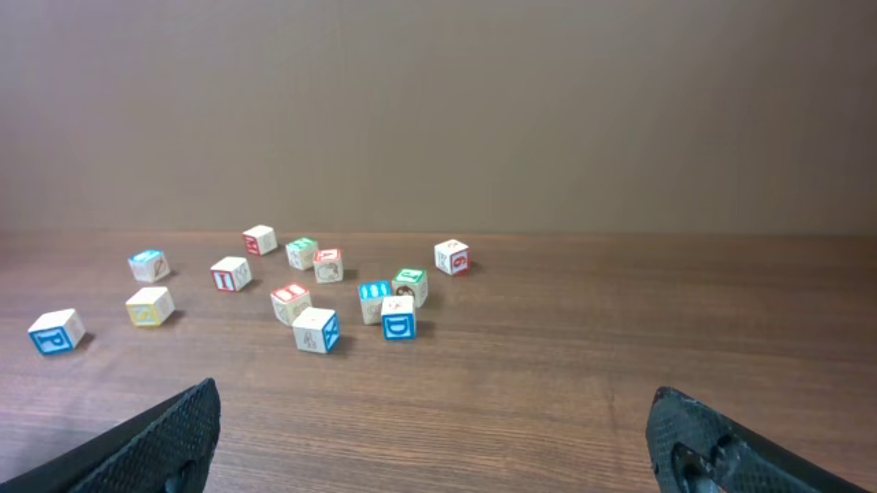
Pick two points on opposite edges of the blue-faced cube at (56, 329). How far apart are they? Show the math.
Physical size ≈ 3.9 cm
Edges: (53, 313), (60, 350)
Apparent size = √((60 − 53)² + (350 − 313)²) = 38 px
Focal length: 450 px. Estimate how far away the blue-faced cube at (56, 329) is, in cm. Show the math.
Distance = focal length × physical size / apparent size = 450 × 3.9 / 38 = 46.2 cm
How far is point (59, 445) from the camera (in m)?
0.33
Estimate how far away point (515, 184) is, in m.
0.60
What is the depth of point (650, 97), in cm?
52.8
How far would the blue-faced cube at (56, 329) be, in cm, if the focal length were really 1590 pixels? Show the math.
Distance = focal length × physical size / apparent size = 1590 × 3.9 / 38 = 163.2 cm
